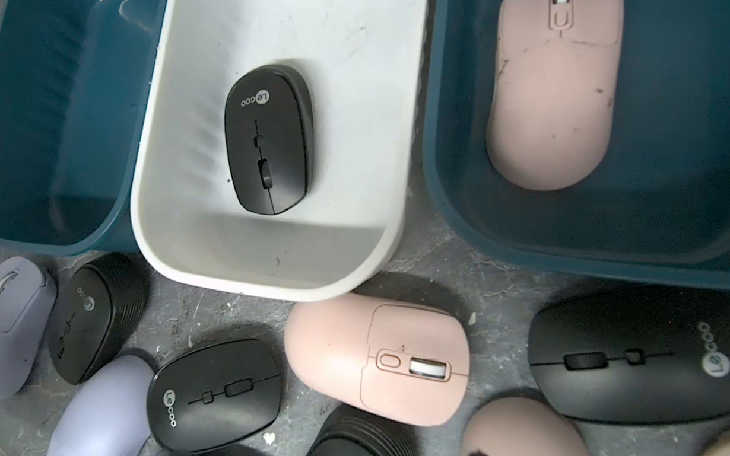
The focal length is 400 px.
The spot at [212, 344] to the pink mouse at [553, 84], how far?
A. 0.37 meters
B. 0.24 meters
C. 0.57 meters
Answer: B. 0.24 meters
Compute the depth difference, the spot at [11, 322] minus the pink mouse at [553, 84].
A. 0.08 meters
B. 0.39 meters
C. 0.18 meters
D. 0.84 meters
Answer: A. 0.08 meters
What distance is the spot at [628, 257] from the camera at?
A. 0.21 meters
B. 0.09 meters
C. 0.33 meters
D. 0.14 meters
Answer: A. 0.21 meters
